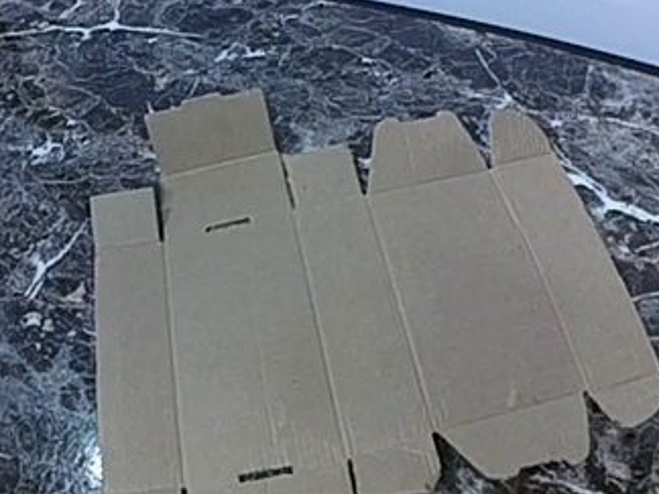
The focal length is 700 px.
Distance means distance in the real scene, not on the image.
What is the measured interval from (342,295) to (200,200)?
13.0 cm

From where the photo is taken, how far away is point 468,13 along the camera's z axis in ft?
1.89

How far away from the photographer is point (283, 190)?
482mm

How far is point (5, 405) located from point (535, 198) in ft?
1.23

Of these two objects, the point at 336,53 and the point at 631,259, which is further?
the point at 336,53

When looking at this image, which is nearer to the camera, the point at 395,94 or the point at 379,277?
the point at 379,277

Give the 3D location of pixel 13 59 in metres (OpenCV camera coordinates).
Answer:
(-0.307, -0.181, 0.612)

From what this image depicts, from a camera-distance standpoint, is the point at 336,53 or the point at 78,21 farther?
the point at 78,21

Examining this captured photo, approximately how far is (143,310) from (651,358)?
0.32 m

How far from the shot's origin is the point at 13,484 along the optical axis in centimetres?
37.5

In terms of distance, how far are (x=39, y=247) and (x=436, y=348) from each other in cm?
28.9

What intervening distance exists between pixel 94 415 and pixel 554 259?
30.1 centimetres

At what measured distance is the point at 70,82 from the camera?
580 millimetres

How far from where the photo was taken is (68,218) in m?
0.49

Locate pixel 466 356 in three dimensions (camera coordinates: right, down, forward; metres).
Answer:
(0.080, 0.064, 0.398)

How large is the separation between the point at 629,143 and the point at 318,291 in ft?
0.83

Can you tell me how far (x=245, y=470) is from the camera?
0.37 meters

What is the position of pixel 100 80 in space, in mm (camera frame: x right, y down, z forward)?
(-200, -146, 575)

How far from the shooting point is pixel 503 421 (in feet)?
1.23

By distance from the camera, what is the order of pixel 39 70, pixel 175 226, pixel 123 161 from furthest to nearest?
pixel 39 70 > pixel 123 161 > pixel 175 226

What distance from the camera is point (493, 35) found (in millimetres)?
556

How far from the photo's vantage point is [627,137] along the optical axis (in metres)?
0.48

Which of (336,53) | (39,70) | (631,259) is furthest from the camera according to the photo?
(39,70)
